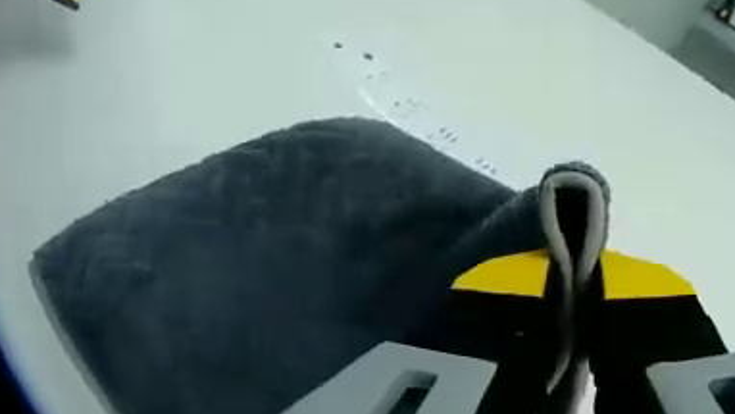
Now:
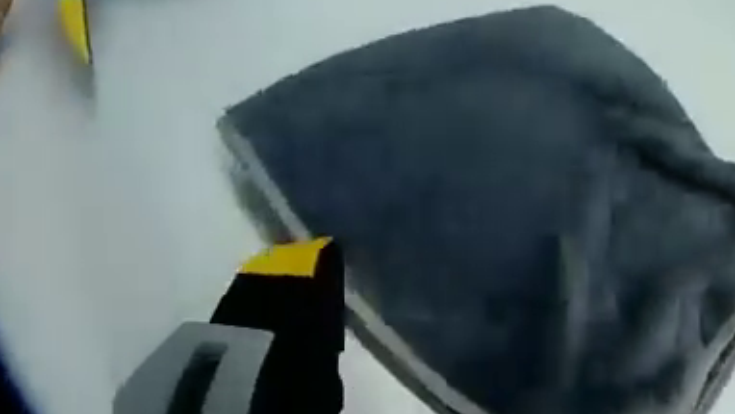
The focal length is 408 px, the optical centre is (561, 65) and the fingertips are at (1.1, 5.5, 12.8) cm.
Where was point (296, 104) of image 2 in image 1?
[100, 245]
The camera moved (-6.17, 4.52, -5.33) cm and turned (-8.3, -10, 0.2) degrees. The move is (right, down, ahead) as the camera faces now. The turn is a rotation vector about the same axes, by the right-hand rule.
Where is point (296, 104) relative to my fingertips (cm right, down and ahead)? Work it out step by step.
Same point in image 1: (100, 245)
Lens distortion: too large to triangulate
Depth by eye ≈ 16.5 cm
Right of the camera ≈ -12.7 cm
Down from the camera ≈ 1.9 cm
Offset = (right, down, depth) − fingertips = (-12.7, 1.9, 16.5) − (1.1, 5.5, 12.8) = (-13.8, -3.6, 3.7) cm
Would the fingertips close on that exact spot? no
